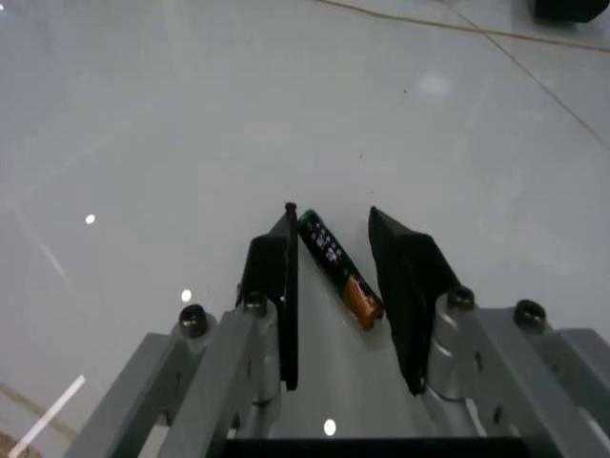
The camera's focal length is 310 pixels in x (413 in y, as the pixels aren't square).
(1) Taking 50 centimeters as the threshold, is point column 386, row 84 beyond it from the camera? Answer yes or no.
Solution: no
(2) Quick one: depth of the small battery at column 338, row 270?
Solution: 12.0 centimeters
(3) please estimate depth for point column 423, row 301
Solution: 8.9 centimeters
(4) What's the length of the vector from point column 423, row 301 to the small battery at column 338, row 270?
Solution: 3.8 centimeters
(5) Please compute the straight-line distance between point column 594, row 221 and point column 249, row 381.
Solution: 16.3 centimeters
